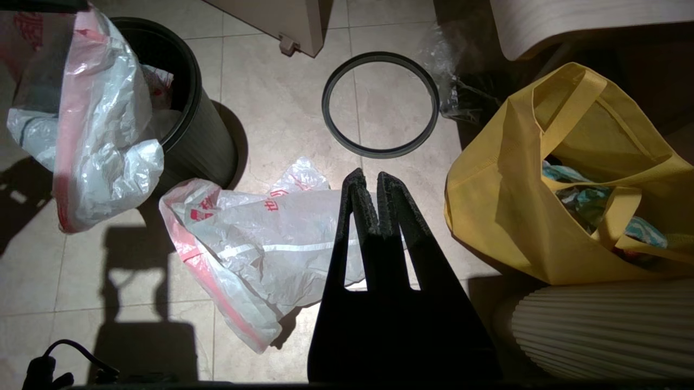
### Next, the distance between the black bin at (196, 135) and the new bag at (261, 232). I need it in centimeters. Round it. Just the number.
17

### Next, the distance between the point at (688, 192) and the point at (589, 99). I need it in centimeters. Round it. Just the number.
15

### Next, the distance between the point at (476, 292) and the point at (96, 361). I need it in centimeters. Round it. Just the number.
71

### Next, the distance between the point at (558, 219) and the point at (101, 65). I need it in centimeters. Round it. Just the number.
54

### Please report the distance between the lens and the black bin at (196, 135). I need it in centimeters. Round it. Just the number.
51

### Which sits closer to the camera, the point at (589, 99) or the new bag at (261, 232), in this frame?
point at (589, 99)

